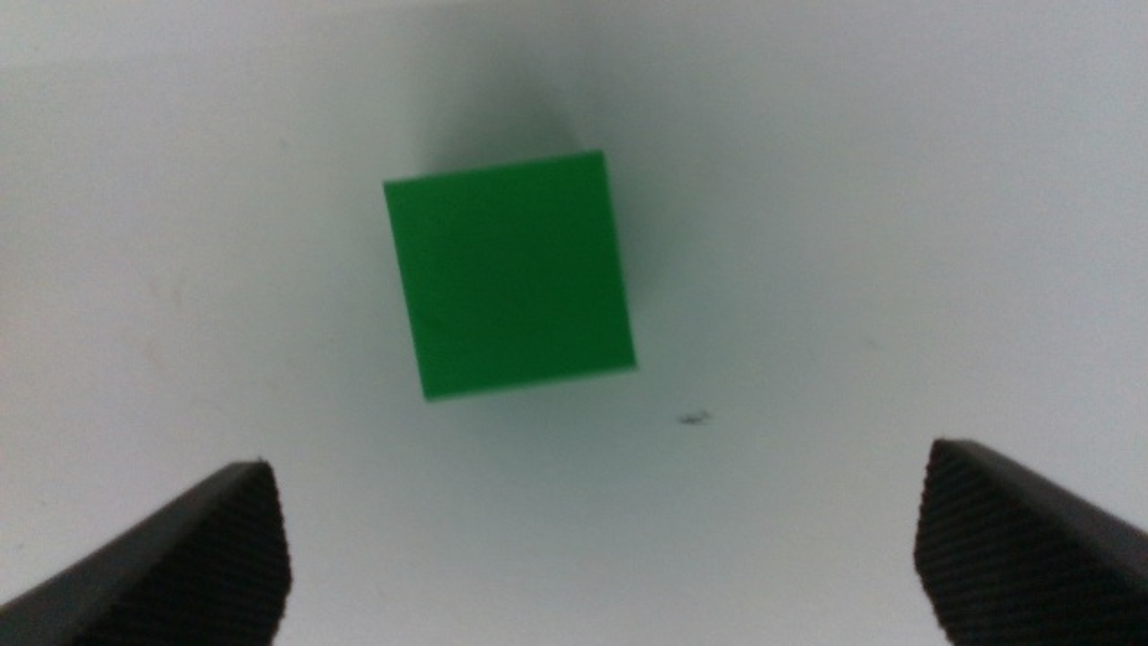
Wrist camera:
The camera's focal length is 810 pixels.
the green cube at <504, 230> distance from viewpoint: 17.5 cm.
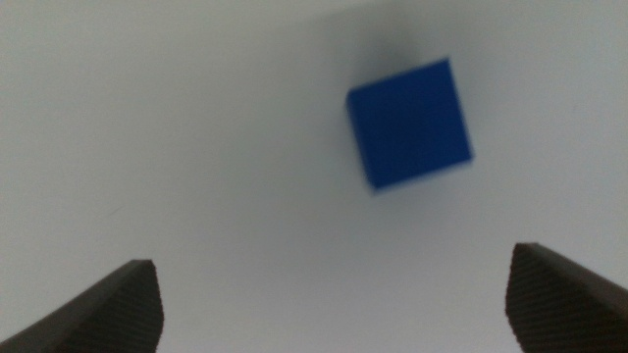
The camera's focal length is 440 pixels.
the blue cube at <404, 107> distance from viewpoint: 21.1 cm.
